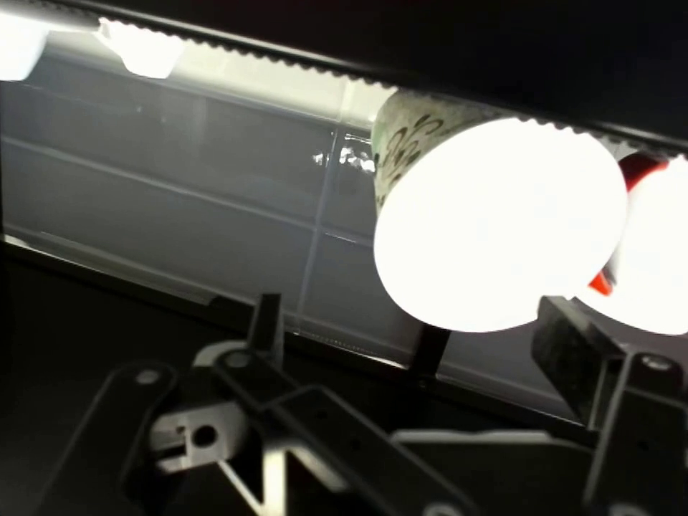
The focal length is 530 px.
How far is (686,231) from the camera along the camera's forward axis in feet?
0.98

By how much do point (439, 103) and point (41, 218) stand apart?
55.7cm

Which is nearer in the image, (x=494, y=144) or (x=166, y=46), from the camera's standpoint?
(x=494, y=144)

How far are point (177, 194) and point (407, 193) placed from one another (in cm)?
42.9

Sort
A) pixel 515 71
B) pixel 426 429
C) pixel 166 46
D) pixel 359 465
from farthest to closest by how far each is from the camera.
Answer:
pixel 426 429 > pixel 166 46 > pixel 515 71 > pixel 359 465

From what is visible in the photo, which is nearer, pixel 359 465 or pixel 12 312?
pixel 359 465

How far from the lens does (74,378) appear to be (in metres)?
0.43

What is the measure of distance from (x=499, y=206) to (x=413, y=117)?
0.198 feet

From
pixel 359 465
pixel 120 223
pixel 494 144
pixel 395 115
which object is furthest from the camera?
pixel 120 223

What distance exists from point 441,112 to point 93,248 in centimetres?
52.5

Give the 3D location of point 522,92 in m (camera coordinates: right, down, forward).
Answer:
(0.048, -0.045, 0.146)

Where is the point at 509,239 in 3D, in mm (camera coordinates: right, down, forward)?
(61, -7, 200)

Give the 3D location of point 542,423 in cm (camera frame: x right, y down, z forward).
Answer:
(20.3, 17.1, 55.5)

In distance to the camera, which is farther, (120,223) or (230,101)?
(120,223)

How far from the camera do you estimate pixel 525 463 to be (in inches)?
3.59

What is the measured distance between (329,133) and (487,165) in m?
0.34

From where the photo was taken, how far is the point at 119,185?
57.0cm

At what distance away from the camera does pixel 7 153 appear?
0.58 metres

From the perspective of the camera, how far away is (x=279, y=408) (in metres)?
0.09

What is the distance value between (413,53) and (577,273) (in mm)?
113

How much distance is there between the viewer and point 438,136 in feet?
0.62

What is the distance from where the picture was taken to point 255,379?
0.11 meters

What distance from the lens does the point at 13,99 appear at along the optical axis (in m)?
0.55
